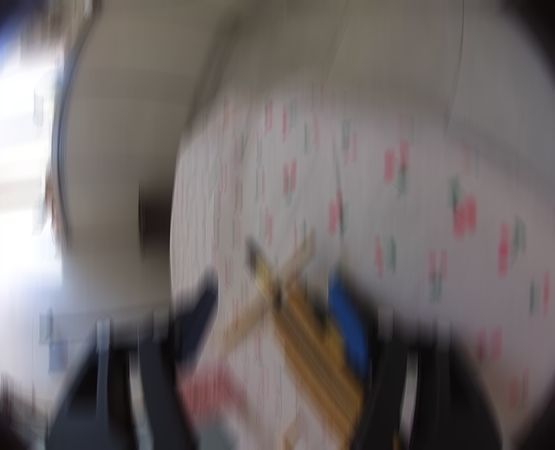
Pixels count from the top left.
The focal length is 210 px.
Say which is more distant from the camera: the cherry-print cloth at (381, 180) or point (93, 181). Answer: Point (93, 181) is further.
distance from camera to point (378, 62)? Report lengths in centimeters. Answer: Close to 28.8 centimeters.
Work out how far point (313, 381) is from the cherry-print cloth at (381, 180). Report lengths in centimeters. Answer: Best guess: 13.4 centimeters.
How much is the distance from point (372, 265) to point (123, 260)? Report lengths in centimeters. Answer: The distance is about 110.6 centimeters.
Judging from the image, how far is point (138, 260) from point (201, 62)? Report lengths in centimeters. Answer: About 100.6 centimeters apart.
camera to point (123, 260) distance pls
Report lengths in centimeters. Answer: That's 85.7 centimeters.
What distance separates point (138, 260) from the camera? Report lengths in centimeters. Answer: Point (138, 260) sits about 90.5 centimeters away.
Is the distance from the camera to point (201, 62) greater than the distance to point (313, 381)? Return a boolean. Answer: true
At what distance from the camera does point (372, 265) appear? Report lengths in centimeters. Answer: Point (372, 265) sits about 9.4 centimeters away.
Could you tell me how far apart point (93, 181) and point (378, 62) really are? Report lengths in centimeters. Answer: Approximately 115.0 centimeters.
